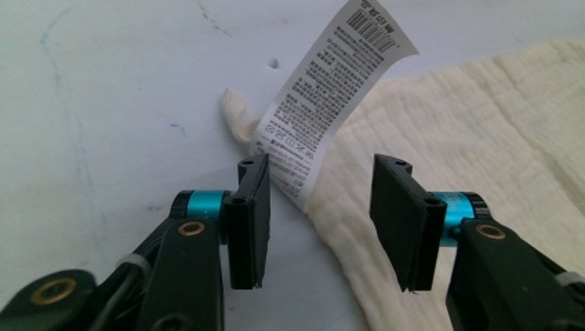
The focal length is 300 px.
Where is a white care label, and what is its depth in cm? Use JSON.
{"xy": [362, 43], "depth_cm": 11.0}
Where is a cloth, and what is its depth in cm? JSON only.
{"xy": [480, 120], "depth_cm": 17.0}
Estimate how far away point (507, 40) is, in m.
0.214
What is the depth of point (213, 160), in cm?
12.2
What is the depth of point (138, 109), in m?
0.124
